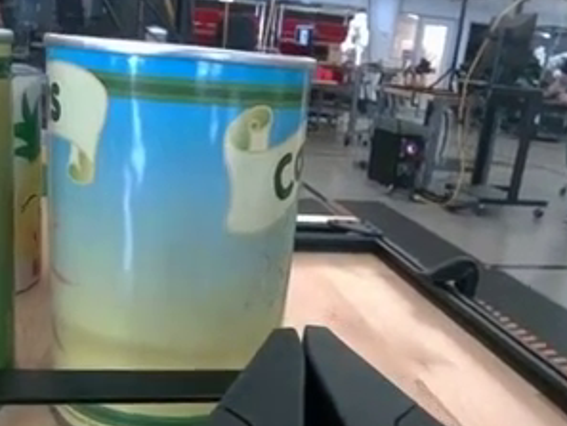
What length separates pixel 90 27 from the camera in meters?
0.69

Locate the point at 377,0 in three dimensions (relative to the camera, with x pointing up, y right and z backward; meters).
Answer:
(1.843, 0.799, -5.603)

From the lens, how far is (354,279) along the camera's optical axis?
0.71 m

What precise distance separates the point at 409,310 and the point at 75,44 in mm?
543

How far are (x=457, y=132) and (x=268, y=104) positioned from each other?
5.60 meters

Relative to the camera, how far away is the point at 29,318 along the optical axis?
9.79 inches

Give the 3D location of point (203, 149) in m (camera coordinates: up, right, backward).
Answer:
(0.016, -0.021, -0.158)

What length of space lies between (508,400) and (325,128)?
17.726 feet

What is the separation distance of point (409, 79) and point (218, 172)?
18.499 ft

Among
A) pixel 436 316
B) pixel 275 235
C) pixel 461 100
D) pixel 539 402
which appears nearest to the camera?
pixel 275 235

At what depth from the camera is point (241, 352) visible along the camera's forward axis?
7.12 inches

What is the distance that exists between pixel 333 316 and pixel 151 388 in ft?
1.50

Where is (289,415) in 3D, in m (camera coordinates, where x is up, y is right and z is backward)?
(-0.023, 0.001, -0.071)

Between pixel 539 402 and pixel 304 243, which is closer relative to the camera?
pixel 539 402

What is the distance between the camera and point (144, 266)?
0.17 meters

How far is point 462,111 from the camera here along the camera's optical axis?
5.40 metres

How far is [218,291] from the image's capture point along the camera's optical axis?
17.1cm

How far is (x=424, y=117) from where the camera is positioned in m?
5.53

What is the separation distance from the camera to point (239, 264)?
6.79 inches

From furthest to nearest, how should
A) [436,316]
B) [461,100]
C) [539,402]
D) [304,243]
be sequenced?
[461,100]
[304,243]
[436,316]
[539,402]

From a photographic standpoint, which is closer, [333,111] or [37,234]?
[37,234]

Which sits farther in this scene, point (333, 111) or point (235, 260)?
point (333, 111)

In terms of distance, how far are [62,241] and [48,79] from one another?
0.148 feet
